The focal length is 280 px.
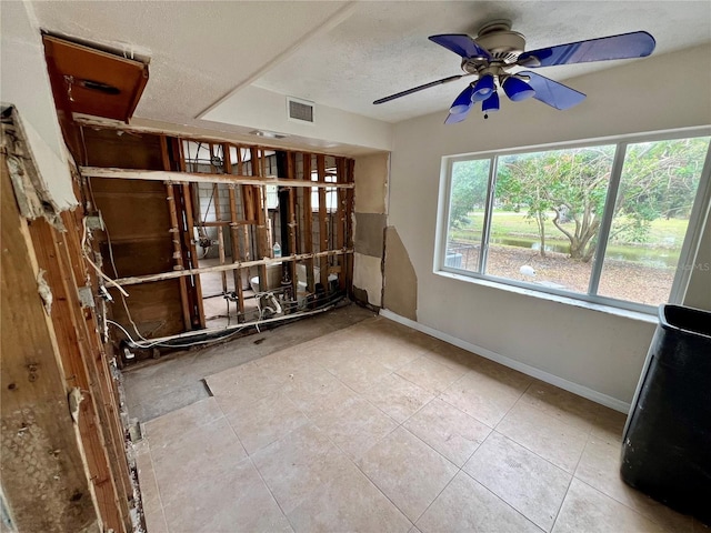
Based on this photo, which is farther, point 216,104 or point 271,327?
point 271,327

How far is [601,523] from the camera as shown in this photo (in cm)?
150

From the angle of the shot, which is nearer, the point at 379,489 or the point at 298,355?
the point at 379,489

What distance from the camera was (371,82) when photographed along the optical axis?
91.5 inches

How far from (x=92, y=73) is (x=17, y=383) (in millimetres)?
1665

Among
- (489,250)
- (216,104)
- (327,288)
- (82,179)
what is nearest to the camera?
(216,104)

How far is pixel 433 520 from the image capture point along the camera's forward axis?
1495mm

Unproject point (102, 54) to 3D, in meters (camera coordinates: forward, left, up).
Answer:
(1.24, 1.10, 0.92)

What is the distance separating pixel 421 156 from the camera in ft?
10.9

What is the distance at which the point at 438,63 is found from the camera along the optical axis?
79.7 inches

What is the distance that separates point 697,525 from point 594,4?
108 inches

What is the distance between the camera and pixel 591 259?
2.40 metres

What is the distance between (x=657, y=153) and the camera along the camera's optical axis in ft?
6.76

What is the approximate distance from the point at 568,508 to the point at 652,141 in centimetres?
249

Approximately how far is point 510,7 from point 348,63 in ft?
3.38

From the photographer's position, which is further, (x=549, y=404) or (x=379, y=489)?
(x=549, y=404)

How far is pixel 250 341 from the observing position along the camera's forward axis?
336cm

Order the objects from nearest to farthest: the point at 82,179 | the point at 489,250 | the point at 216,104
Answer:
the point at 216,104
the point at 82,179
the point at 489,250

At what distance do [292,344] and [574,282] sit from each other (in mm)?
2863

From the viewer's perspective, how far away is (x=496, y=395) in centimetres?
244

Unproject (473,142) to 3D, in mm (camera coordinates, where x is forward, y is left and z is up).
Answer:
(2844, -1181, 1237)

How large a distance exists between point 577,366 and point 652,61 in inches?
90.3

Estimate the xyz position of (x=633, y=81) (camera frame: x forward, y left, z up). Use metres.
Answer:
(2.00, -1.95, 1.30)
